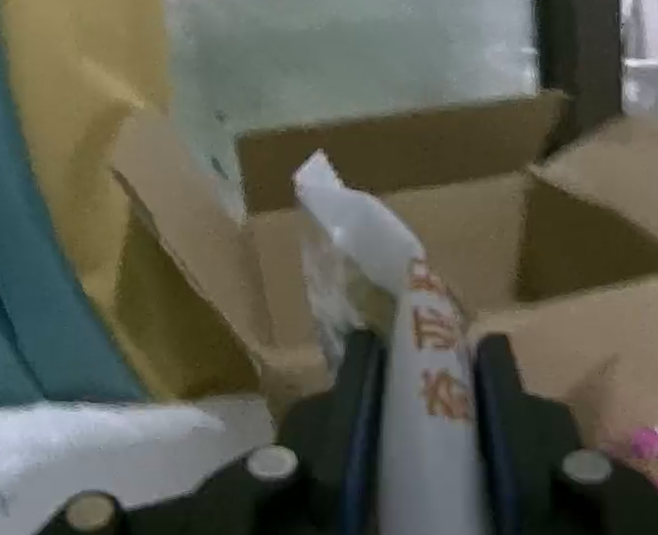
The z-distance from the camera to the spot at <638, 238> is 38.8 centimeters.
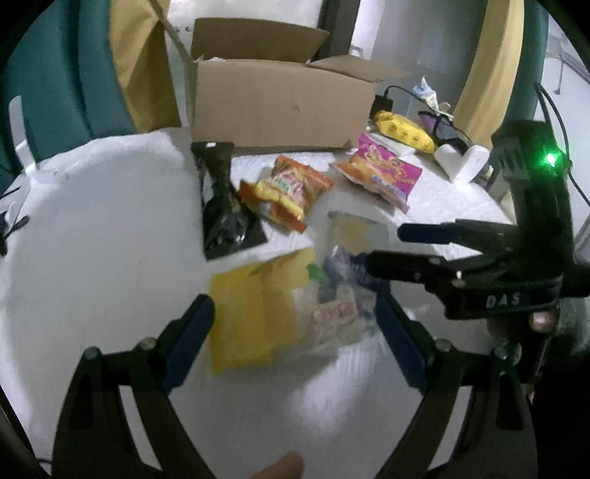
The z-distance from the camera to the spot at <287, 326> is 11.4 centimeters.
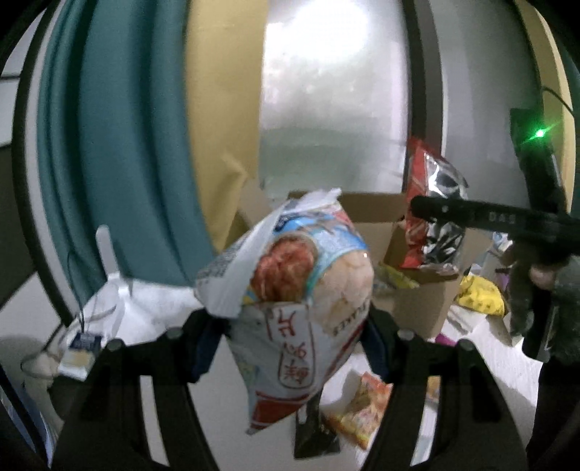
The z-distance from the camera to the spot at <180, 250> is 35.7 centimeters.
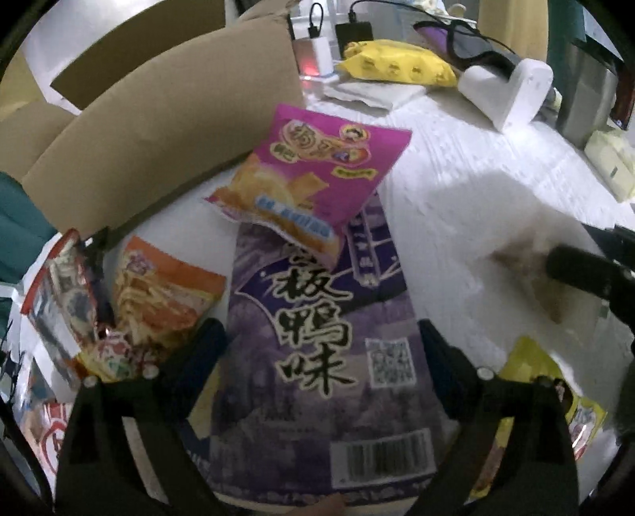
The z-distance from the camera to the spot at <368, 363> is 9.1 centimeters.
